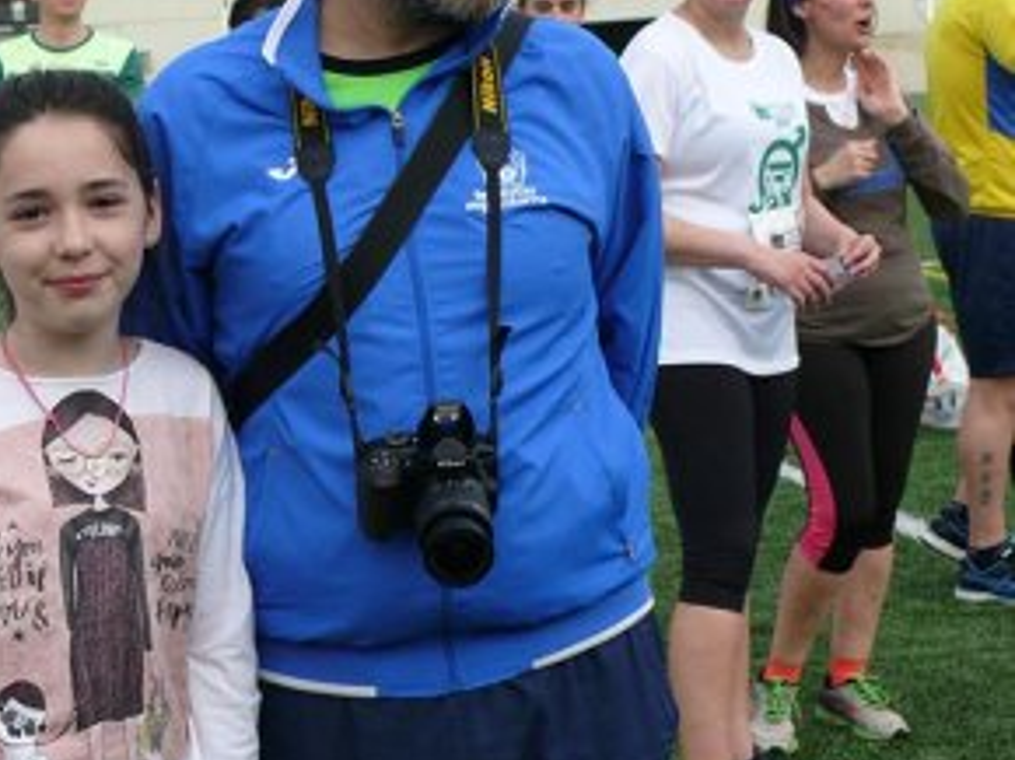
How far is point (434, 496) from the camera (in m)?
2.41
